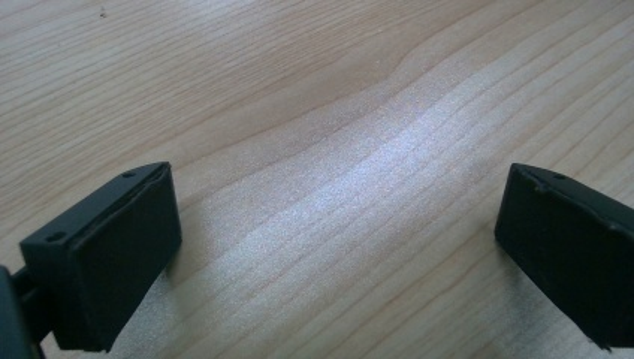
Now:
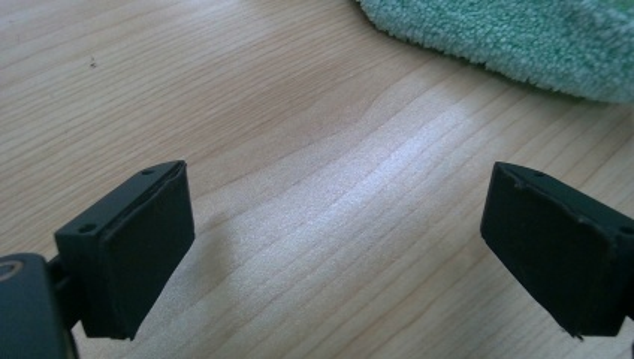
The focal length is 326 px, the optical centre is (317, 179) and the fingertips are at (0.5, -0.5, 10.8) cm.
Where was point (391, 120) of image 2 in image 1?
[424, 76]
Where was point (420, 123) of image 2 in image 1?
[455, 80]
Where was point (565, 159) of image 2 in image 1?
[617, 120]
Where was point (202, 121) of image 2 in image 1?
[220, 74]
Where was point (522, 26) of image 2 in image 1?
out of view
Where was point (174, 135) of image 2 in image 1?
[190, 87]
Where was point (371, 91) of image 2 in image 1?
[402, 47]
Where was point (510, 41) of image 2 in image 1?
out of view
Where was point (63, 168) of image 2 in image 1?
[71, 119]
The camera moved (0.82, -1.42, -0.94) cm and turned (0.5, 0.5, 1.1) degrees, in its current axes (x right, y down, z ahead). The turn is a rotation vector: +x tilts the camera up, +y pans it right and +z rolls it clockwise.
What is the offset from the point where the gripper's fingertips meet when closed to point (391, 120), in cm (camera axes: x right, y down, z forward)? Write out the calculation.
Match in image 1: (424, 76)
Lens distortion: small
Without the rotation = (424, 76) rotated by (-0.5, -0.5, -1.1) degrees = (419, 77)
Shift in y = 77 - 120 = -43 px
Pixels from centre = 77 - 179 = -102 px
Depth = (focal length · move down - pixels from centre · move ahead) / shift = (326 · (-1.42) - (-102) · (-0.94)) / (-43) = (-462.92 - 95.88) / (-43) = -558.8 / (-43) = 13.0 cm
Right of the camera = (x - centre x) · depth / focal length = (391 - 317) · 13.0 / 326 = 3.0 cm
Down from the camera = (y - centre y) · depth / focal length = (120 - 179) · 13.0 / 326 = -2.4 cm
Offset = (right, down, depth) - fingertips = (3.0, -2.4, 13.0) - (0.5, -0.5, 10.8) = (2.5, -1.9, 2.2) cm
Is that point where the fingertips would close? no
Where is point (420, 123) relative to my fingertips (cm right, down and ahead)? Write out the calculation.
Match in image 1: (455, 80)
Lens distortion: small
Without the rotation = (455, 80) rotated by (-0.5, -0.5, -1.1) degrees = (449, 81)
Shift in y = 81 - 123 = -42 px
Pixels from centre = 81 - 179 = -98 px
Depth = (focal length · move down - pixels from centre · move ahead) / shift = (326 · (-1.42) - (-98) · (-0.94)) / (-42) = (-462.92 - 92.12) / (-42) = -555.04 / (-42) = 13.2 cm
Right of the camera = (x - centre x) · depth / focal length = (420 - 317) · 13.2 / 326 = 4.2 cm
Down from the camera = (y - centre y) · depth / focal length = (123 - 179) · 13.2 / 326 = -2.3 cm
Offset = (right, down, depth) - fingertips = (4.2, -2.3, 13.2) - (0.5, -0.5, 10.8) = (3.7, -1.8, 2.4) cm
Is that point where the fingertips would close? no
